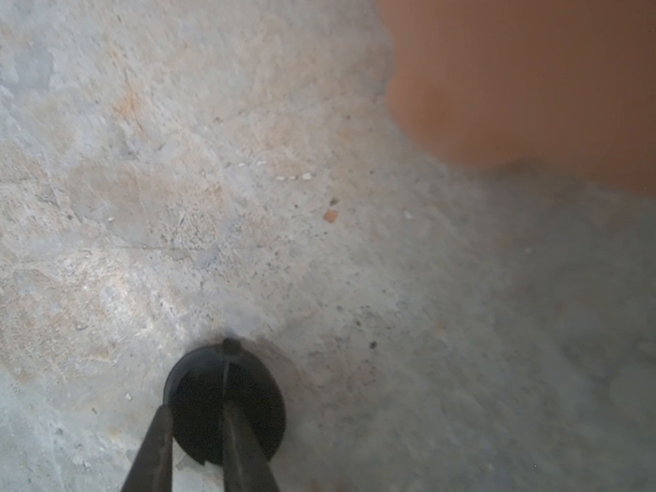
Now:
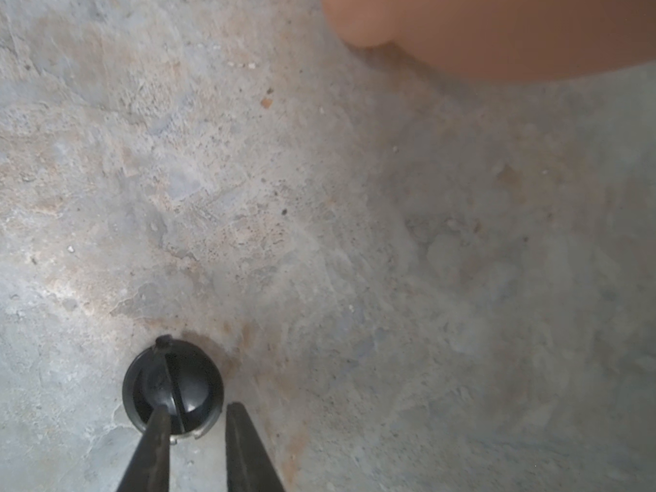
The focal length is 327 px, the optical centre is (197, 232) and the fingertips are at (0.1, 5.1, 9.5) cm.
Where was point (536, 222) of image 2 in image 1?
out of view
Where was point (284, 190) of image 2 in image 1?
[370, 318]
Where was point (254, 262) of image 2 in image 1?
[341, 409]
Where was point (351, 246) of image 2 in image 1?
[478, 385]
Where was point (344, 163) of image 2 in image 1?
[450, 277]
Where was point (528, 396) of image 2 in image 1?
out of view
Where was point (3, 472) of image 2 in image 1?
out of view
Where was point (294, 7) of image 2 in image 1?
[352, 98]
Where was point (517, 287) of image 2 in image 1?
out of view
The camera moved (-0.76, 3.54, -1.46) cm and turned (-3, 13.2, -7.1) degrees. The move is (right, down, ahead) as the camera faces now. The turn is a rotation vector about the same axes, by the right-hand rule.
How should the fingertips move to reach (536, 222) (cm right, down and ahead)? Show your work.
Same point in image 1: out of view, so can't triangulate
Estimated depth: about 11.5 cm
Right of the camera = (x - centre x) * depth / focal length = (536 - 197) * 11.5 / 327 = 11.9 cm
Down from the camera = (y - centre y) * depth / focal length = (222 - 232) * 11.5 / 327 = -0.4 cm
From the fingertips = (right, down, depth) - fingertips = (11.9, -0.4, 11.5) - (0.1, 5.1, 9.5) = (11.8, -5.5, 2.0) cm
Is that point where the fingertips would close? no
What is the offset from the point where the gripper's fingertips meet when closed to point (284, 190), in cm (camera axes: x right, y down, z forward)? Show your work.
Same point in image 1: (370, 318)
Lens distortion: small
With the camera's turn undone = (370, 318) rotated by (3, -13.2, 7.1) degrees = (272, 308)
Shift in y = 308 - 190 = 118 px
Pixels from centre = 308 - 232 = 76 px
Depth = (focal length * move down - pixels from centre * move ahead) / shift = (327 * 3.54 - 76 * (-1.46)) / 118 = (1157.58 - (-110.96)) / 118 = 1268.54 / 118 = 10.8 cm
Right of the camera = (x - centre x) * depth / focal length = (284 - 197) * 10.8 / 327 = 2.9 cm
Down from the camera = (y - centre y) * depth / focal length = (190 - 232) * 10.8 / 327 = -1.4 cm
From the fingertips = (right, down, depth) - fingertips = (2.9, -1.4, 10.8) - (0.1, 5.1, 9.5) = (2.8, -6.5, 1.3) cm
Is that point where the fingertips would close? no
